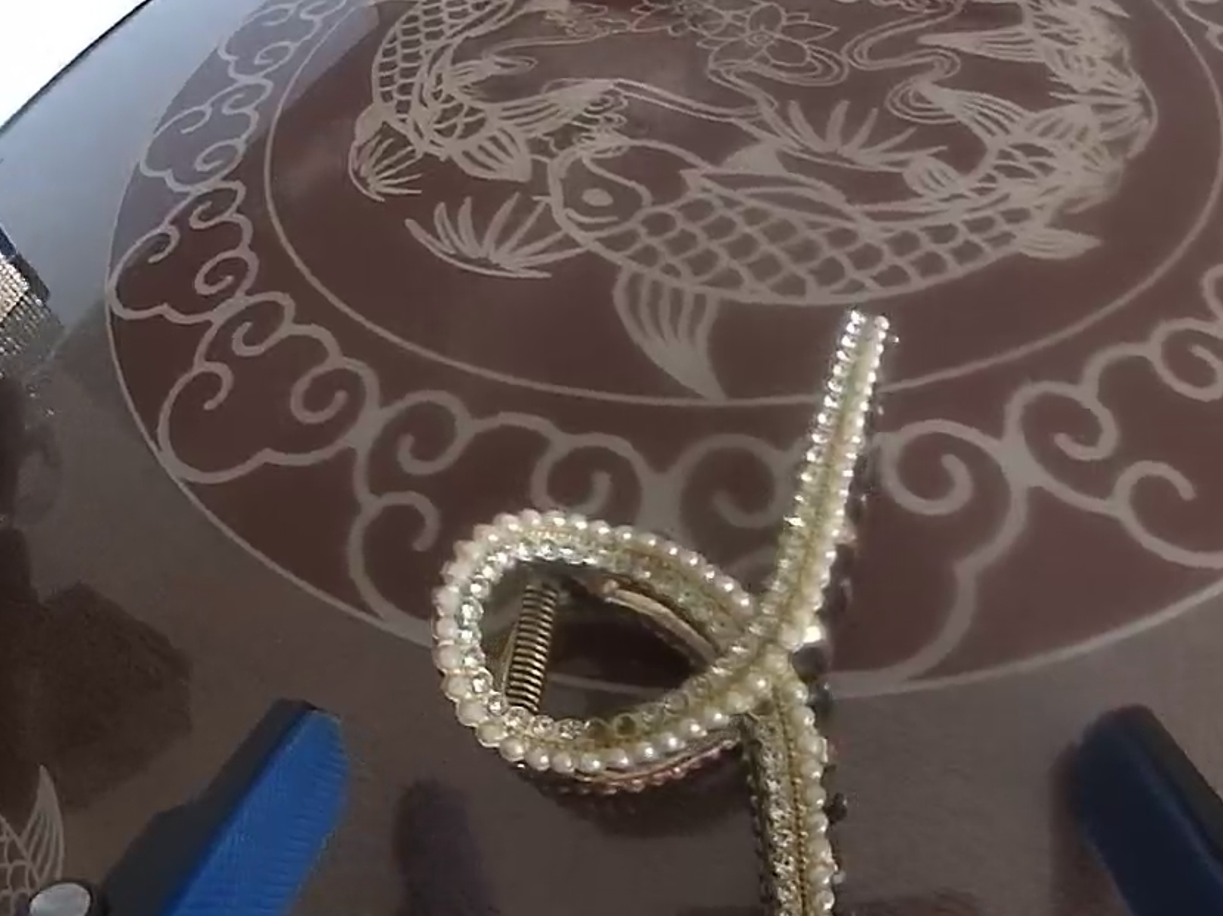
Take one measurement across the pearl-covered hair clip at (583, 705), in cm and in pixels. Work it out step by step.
Real span: about 4.1 cm
Edges: (448, 700), (820, 716)
Span in the image = sqrt((820 - 448)^2 + (716 - 700)^2) = 372 px
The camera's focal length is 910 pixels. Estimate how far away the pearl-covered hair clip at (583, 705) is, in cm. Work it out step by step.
Depth = focal length * real span / span in the image = 910 * 4.1 / 372 = 10.0 cm
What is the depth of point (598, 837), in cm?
11.6
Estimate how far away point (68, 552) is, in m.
0.15
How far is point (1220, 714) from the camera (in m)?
0.11
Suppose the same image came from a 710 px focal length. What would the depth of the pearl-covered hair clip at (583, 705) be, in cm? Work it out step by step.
Depth = focal length * real span / span in the image = 710 * 4.1 / 372 = 7.8 cm
